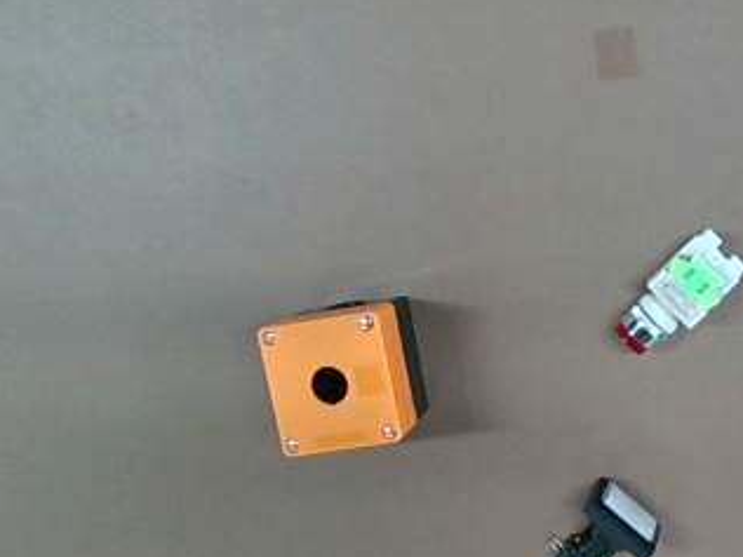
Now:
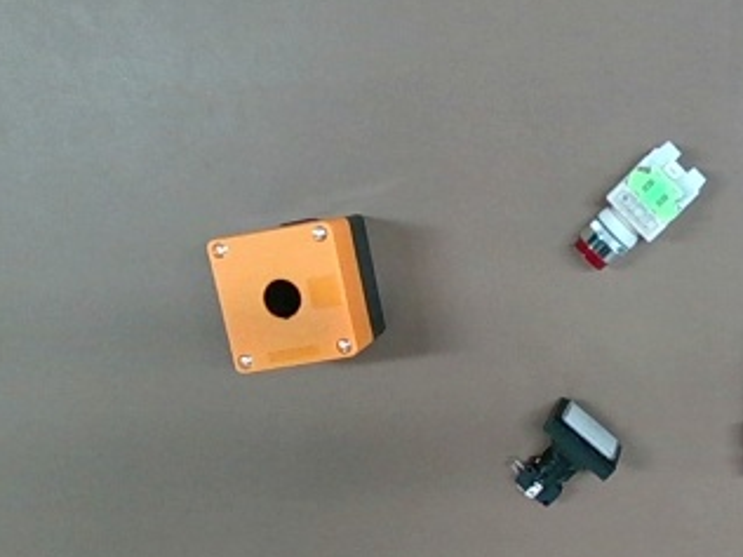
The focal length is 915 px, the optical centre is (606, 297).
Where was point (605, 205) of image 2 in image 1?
[646, 292]
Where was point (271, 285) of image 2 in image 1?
[319, 372]
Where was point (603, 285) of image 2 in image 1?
[642, 369]
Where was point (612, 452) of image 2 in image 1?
[651, 534]
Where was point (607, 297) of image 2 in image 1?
[647, 380]
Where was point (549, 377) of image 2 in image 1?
[588, 457]
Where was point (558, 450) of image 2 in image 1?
[597, 530]
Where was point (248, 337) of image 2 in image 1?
[295, 422]
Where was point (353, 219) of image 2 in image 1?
[399, 303]
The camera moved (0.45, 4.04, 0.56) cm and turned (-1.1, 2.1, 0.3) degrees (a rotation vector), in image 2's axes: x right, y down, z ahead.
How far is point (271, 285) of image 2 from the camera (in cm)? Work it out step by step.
Match in image 1: (319, 372)
Lens distortion: small
Without the rotation = (319, 372) rotated by (1.1, -2.1, -0.3) degrees = (283, 357)
Disparity in y = 357 − 285 = 72 px
Pixels from centre = 357 − 297 = 60 px
Depth = (focal length × move down − pixels from centre × move ahead) / disparity = (915 × 4.04 − 60 × 0.56) / 72 = (3696.6 − 33.6) / 72 = 3663 / 72 = 50.9 cm
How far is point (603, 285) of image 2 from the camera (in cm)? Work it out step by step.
Match in image 1: (642, 369)
Lens distortion: small
Without the rotation = (642, 369) rotated by (1.1, -2.1, -0.3) degrees = (609, 351)
Disparity in y = 351 − 285 = 66 px
Pixels from centre = 351 − 297 = 54 px
Depth = (focal length × move down − pixels from centre × move ahead) / disparity = (915 × 4.04 − 54 × 0.56) / 66 = (3696.6 − 30.24) / 66 = 3666.36 / 66 = 55.6 cm
